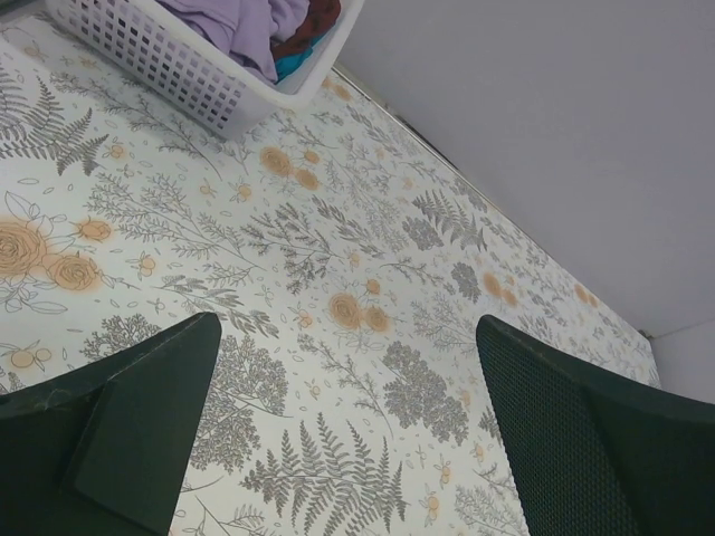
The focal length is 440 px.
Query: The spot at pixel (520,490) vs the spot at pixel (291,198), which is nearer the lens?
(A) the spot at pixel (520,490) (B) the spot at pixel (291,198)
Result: A
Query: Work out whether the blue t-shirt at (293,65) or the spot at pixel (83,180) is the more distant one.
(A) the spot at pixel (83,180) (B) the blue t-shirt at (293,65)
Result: B
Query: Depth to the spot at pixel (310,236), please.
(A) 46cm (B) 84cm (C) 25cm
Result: A
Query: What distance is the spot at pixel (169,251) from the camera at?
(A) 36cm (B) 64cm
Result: A
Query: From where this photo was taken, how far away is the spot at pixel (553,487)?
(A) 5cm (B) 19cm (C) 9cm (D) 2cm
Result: C
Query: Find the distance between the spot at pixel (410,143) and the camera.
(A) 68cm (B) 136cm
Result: A
